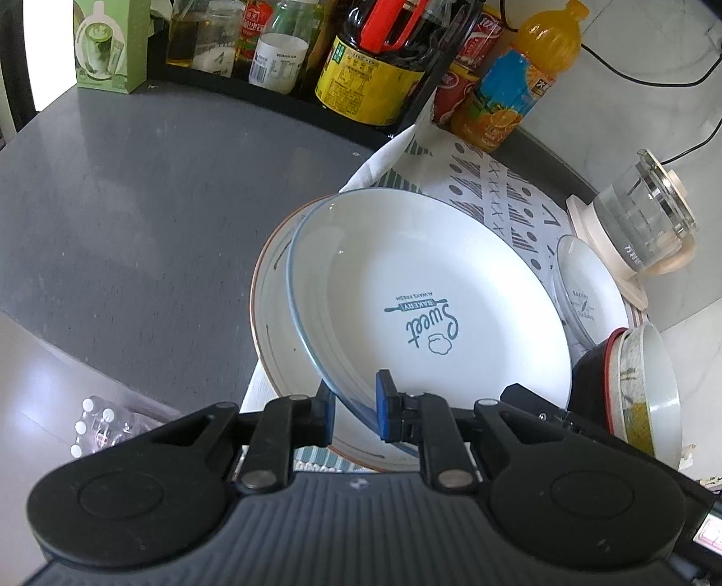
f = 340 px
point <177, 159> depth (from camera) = 9.9 inches
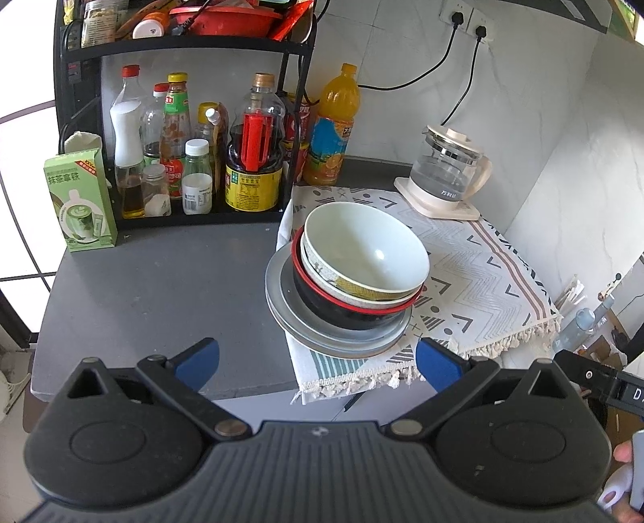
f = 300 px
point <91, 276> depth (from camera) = 14.8 inches
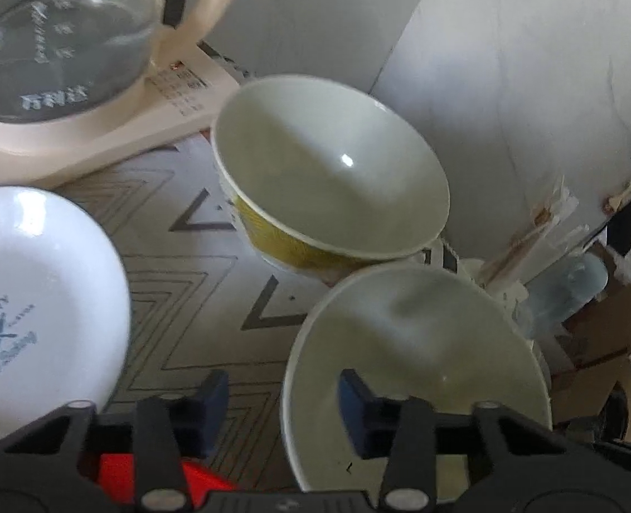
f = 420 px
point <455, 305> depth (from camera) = 9.2 inches
